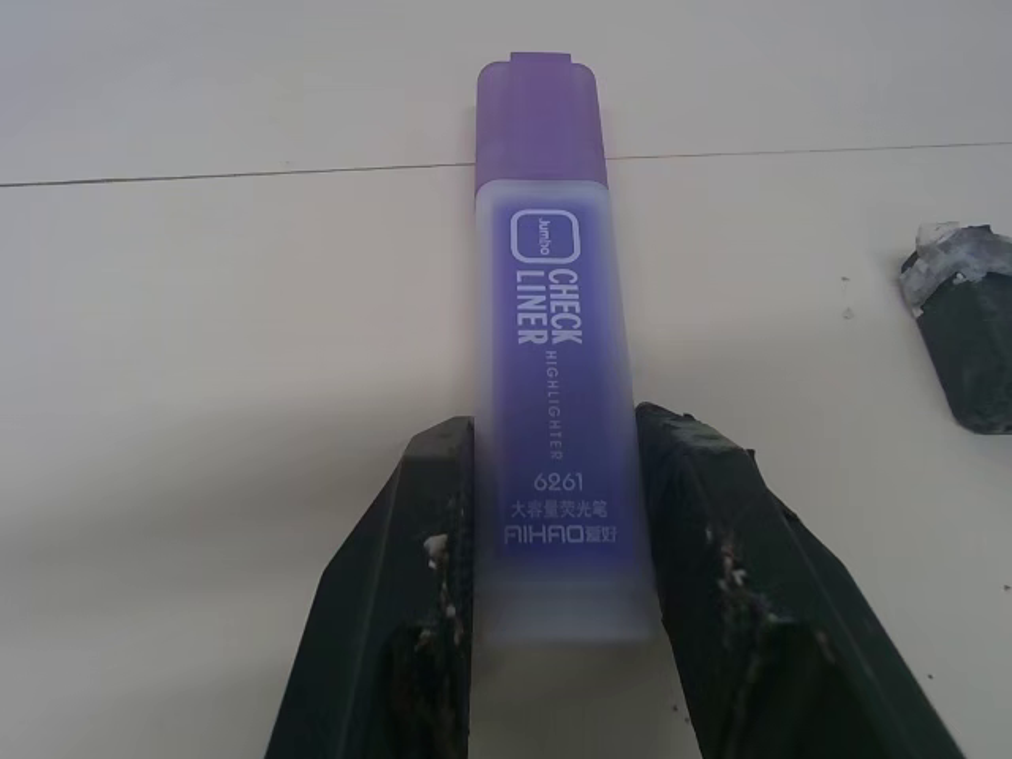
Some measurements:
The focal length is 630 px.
In image coordinates where y increases downward, which object has the smaller y value: the purple marker at (563, 560) or the lid at (539, 117)?

The lid.

In a top-to-bottom list of what's in the photo, would the lid at (539, 117) be placed after the purple marker at (563, 560)?

No.

